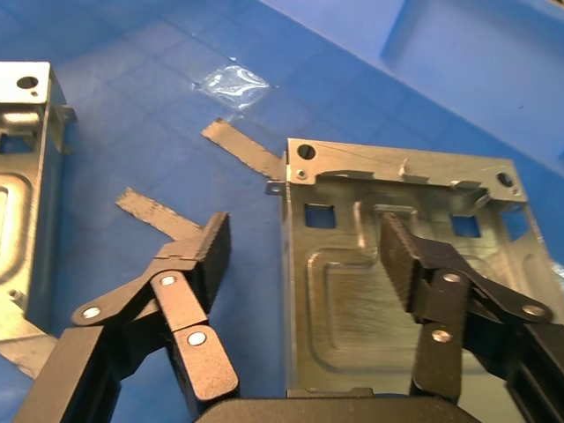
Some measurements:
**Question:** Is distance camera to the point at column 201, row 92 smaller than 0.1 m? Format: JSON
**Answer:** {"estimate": false}

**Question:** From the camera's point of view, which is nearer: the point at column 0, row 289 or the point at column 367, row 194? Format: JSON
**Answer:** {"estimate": "point at column 0, row 289"}

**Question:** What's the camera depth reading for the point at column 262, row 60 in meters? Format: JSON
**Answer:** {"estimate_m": 0.254}

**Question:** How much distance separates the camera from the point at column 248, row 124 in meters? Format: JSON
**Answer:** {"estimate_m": 0.222}

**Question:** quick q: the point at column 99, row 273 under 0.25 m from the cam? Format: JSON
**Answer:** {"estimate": true}

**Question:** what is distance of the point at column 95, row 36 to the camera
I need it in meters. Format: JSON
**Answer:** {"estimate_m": 0.238}

